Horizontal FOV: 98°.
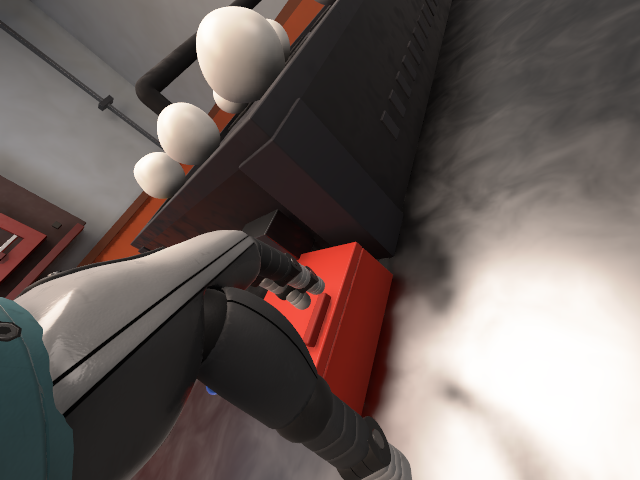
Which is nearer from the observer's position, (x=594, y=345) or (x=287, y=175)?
(x=594, y=345)

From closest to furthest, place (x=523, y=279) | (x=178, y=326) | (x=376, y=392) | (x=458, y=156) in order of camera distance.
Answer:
(x=178, y=326)
(x=523, y=279)
(x=376, y=392)
(x=458, y=156)

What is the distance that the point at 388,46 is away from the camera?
0.45m

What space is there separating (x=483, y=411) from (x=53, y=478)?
23.4 centimetres

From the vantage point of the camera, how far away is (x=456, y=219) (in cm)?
31.0

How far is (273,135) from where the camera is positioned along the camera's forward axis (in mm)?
255

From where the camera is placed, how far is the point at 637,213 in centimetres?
19.8

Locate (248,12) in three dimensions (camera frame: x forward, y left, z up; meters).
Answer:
(0.337, 0.087, 0.277)

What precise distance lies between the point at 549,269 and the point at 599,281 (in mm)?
29

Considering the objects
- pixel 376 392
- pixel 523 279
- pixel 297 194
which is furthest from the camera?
pixel 297 194

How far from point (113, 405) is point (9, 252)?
3419 millimetres

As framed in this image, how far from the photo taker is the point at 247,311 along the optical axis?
0.08 metres

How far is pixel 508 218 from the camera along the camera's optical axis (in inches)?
10.49

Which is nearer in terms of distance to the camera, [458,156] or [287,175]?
[287,175]

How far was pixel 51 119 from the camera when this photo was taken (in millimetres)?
2915

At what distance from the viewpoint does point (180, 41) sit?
2.78m

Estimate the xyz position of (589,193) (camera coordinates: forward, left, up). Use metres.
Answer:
(0.228, -0.222, 0.038)

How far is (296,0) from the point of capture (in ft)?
7.11

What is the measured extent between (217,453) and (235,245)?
387 millimetres

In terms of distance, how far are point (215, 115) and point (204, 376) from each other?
3.94m

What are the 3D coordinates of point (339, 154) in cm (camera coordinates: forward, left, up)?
(30.8, -2.2, 9.5)

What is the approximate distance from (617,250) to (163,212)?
0.56 metres

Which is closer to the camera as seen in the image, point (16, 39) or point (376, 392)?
point (376, 392)
